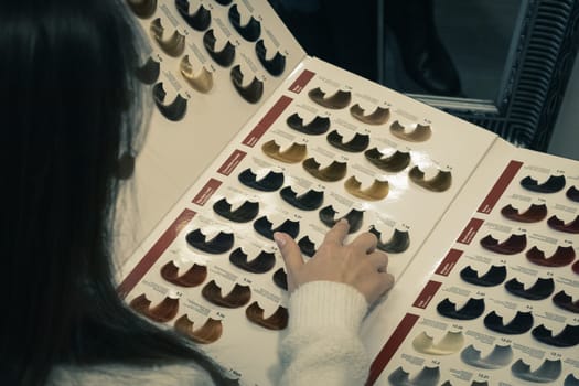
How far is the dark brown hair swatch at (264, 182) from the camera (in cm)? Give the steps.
Edges: (238, 177), (283, 182)
Real size ~ 3.1 cm
Apparent size = sqrt((283 - 238)**2 + (182 - 177)**2) = 45 px
Focal length ~ 1560 px
Distance from the camera = focal length * real size / apparent size = 1560 * 3.1 / 45 = 107.5 cm
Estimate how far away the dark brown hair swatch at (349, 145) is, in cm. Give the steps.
Edges: (326, 139), (369, 144)
Real size ~ 2.9 cm
Apparent size = sqrt((369 - 326)**2 + (144 - 139)**2) = 43 px
Distance from the camera = focal length * real size / apparent size = 1560 * 2.9 / 43 = 105.2 cm
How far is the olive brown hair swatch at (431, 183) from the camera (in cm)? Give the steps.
Edges: (408, 176), (451, 182)
Real size ~ 2.9 cm
Apparent size = sqrt((451 - 408)**2 + (182 - 176)**2) = 43 px
Distance from the camera = focal length * real size / apparent size = 1560 * 2.9 / 43 = 105.2 cm
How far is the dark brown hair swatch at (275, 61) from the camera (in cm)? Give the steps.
Edges: (254, 47), (284, 68)
Real size ~ 2.6 cm
Apparent size = sqrt((284 - 254)**2 + (68 - 47)**2) = 37 px
Distance from the camera = focal length * real size / apparent size = 1560 * 2.6 / 37 = 109.6 cm
